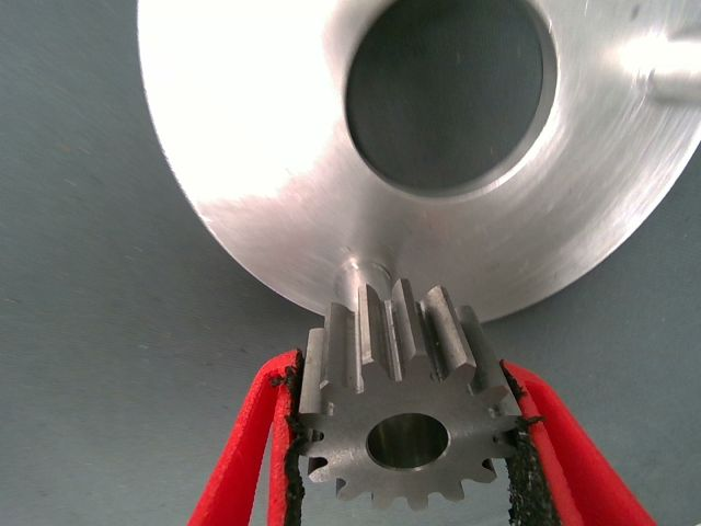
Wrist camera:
Work out how far the spot at pixel 585,282 is from the camera's viewpoint. I need it in mm. Roughly is fine. Looks like 135 mm.
Estimate depth: the round silver carrier disc located at 264,164. I need it in mm. Roughly is fine. About 101 mm.
Which is closer to where the photo was taken from, the spot at pixel 520,171 or the spot at pixel 110,350? The spot at pixel 520,171 is in front.
Estimate the distance between the camera and the spot at pixel 572,326. I need it in mm. Roughly is fine. 144 mm from the camera.
Depth check: is the spot at pixel 491,391 in front of the spot at pixel 160,296 from the camera's point of view? (Y/N) Y
distance from camera to the spot at pixel 12,376? I need it in mm. Roughly is fine. The spot at pixel 12,376 sits about 134 mm away.
